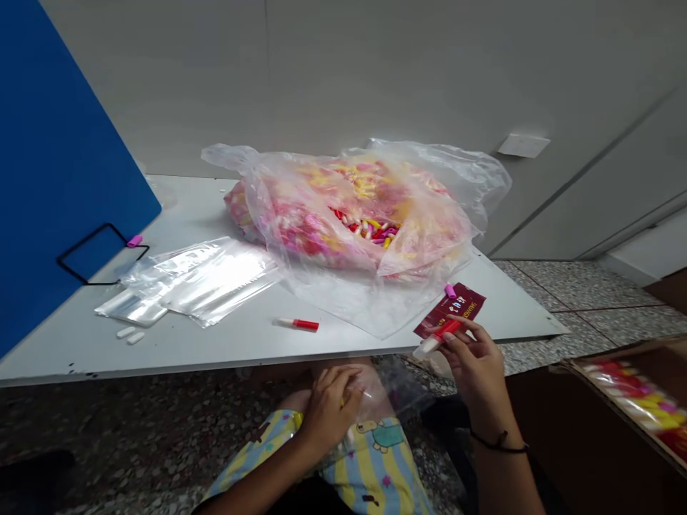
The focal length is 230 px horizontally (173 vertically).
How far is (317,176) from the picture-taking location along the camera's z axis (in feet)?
2.175

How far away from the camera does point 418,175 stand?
0.704 meters

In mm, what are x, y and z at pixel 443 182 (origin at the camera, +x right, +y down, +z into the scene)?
(318, -319, 732)

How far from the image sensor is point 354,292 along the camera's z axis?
48.6 cm

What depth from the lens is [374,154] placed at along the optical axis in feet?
2.661

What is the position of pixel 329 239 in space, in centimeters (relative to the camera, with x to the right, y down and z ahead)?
(-3.2, -5.3, 49.6)

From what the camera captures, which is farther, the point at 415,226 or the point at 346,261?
the point at 415,226

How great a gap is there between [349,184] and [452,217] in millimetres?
329

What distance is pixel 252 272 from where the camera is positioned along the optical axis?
1.602ft

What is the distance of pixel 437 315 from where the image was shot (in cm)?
48.1

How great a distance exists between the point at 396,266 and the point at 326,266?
0.157 meters

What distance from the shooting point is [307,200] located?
1.807 ft

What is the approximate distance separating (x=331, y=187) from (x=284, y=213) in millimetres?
204

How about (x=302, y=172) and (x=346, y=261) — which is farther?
(x=302, y=172)

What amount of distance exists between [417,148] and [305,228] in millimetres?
582

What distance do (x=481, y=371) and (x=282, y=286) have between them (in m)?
0.363

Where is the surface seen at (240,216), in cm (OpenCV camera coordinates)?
(-26.8, -14.1, 57.1)

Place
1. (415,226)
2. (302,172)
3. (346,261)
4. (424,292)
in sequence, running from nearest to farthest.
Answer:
(424,292)
(346,261)
(415,226)
(302,172)

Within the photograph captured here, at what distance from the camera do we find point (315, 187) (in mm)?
604

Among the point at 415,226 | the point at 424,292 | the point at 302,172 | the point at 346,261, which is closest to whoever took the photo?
the point at 424,292

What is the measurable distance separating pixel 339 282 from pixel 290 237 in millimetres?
172

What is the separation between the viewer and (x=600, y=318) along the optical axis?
168.0 centimetres
